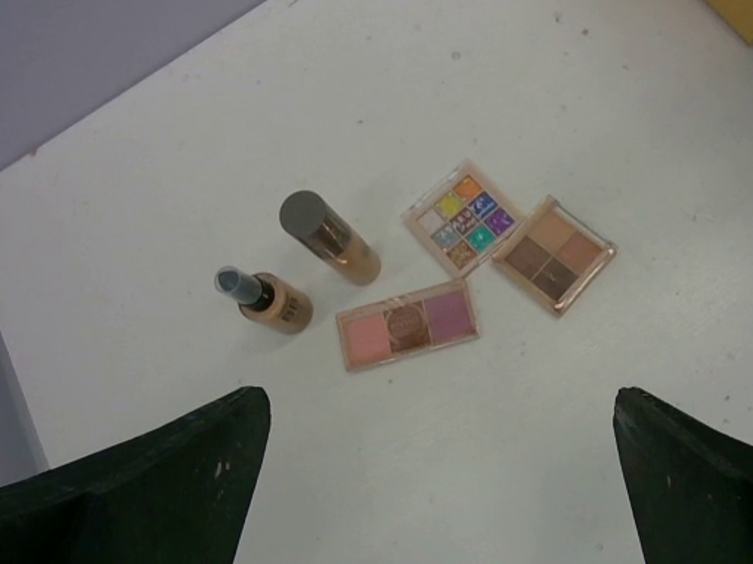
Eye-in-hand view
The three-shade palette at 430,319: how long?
10.5 centimeters

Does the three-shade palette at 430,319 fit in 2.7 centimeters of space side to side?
no

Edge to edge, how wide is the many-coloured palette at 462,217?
7.2 centimeters

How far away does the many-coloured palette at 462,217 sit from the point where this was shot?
44.7 centimeters

